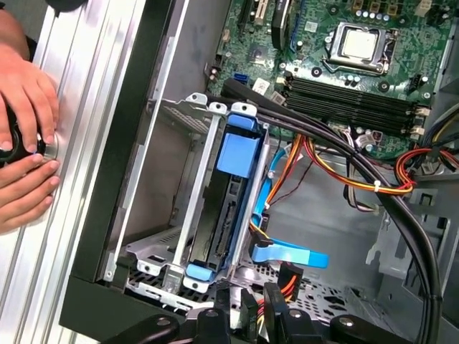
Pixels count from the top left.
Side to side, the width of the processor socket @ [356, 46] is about 72 millimetres.
